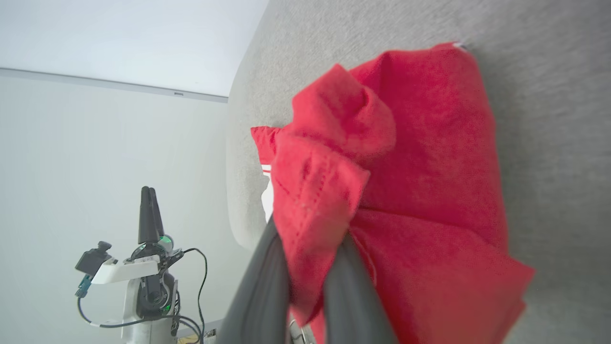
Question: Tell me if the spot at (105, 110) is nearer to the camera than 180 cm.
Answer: yes

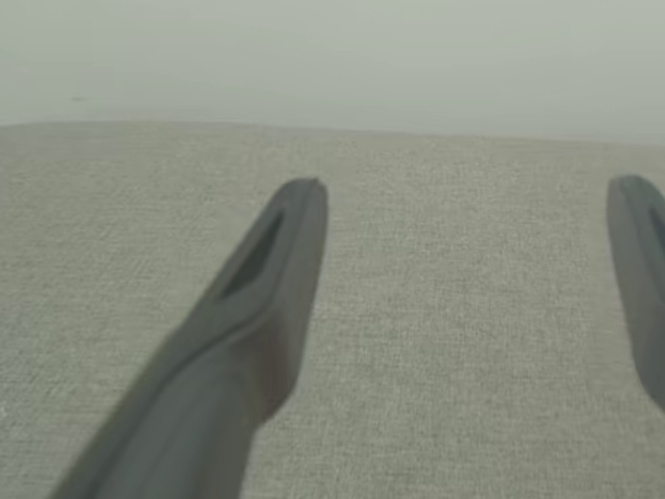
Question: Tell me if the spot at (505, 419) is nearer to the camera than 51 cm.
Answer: yes

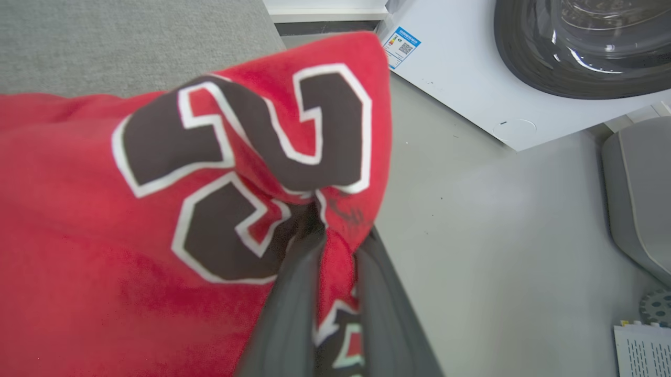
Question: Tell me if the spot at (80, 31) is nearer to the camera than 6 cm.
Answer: no

